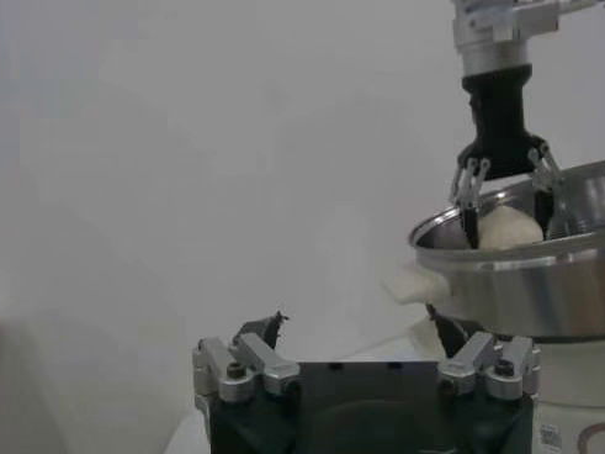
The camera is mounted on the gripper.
(1) Need depth of the point at (x=532, y=316) from the camera.
a) 18.3 cm b) 12.6 cm c) 38.4 cm d) 26.5 cm
Solution: d
(2) Any idea how far the point at (x=430, y=183) is from the point at (x=376, y=106)?
a) 46.4 cm b) 26.2 cm c) 14.8 cm
Solution: c
(3) If I'm looking through this camera, how far away is the point at (x=430, y=183)?
a) 18.3 cm b) 63.6 cm c) 118.5 cm d) 34.1 cm
Solution: b
(4) Okay, the point at (x=542, y=218) versus the point at (x=376, y=106): which one's closer to the camera?
a) the point at (x=376, y=106) b) the point at (x=542, y=218)
Solution: b
(5) what is distance of the point at (x=583, y=395) to the camera
a) 40.5 cm b) 25.4 cm
Solution: b
(6) Give me the range from the camera to the point at (x=407, y=215).
a) 179.8 cm b) 107.3 cm c) 64.0 cm d) 301.4 cm
Solution: c
